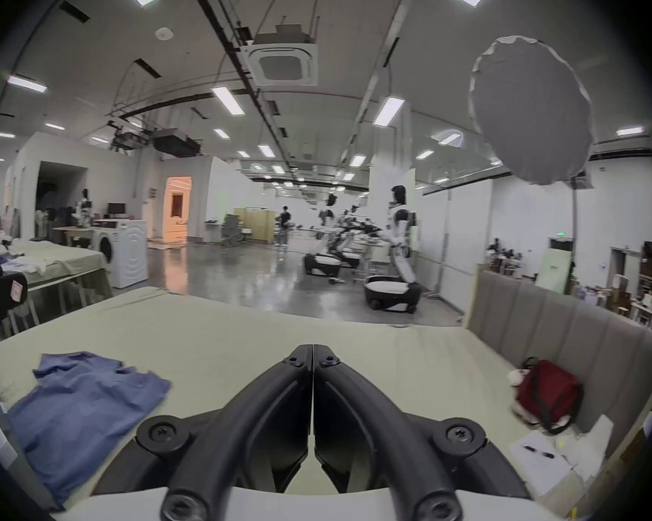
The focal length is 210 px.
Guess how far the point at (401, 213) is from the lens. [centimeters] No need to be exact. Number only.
234

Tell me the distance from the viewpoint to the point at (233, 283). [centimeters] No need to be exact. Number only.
301

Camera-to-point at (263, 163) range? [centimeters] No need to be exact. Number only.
750

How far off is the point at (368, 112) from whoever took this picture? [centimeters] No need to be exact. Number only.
579

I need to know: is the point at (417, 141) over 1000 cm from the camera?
No

